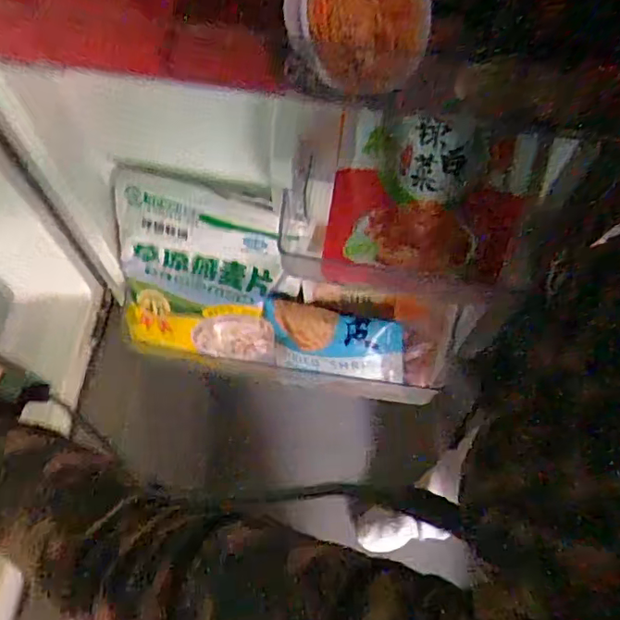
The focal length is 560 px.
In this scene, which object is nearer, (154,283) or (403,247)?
(403,247)

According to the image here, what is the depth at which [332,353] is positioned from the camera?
0.618 meters

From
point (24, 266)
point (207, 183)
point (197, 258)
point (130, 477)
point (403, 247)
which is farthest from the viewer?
point (24, 266)

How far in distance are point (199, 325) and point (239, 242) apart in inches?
4.29

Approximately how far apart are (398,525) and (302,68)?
1274 millimetres

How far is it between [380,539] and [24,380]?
3.599 ft

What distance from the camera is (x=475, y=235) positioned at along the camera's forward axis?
41.8 centimetres

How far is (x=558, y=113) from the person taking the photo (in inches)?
13.97

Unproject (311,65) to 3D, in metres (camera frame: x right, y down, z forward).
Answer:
(0.001, -0.114, 0.259)

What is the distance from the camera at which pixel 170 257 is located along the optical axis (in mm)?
580

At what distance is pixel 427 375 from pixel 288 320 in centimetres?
17.6

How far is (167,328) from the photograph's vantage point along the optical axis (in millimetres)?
605

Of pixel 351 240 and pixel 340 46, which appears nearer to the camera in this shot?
pixel 340 46

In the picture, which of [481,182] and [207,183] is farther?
[207,183]

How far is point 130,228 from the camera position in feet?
1.812

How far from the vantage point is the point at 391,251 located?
1.405ft

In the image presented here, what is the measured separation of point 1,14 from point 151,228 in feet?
0.958

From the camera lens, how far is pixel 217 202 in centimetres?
51.8

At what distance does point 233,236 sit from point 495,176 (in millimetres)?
257

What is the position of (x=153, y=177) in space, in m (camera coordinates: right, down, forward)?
(-0.145, -0.123, 0.515)

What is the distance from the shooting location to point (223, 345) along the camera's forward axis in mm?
622

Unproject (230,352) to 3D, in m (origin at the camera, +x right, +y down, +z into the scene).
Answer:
(-0.089, 0.048, 0.630)

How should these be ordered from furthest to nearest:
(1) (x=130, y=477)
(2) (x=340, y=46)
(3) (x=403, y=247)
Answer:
1. (3) (x=403, y=247)
2. (1) (x=130, y=477)
3. (2) (x=340, y=46)
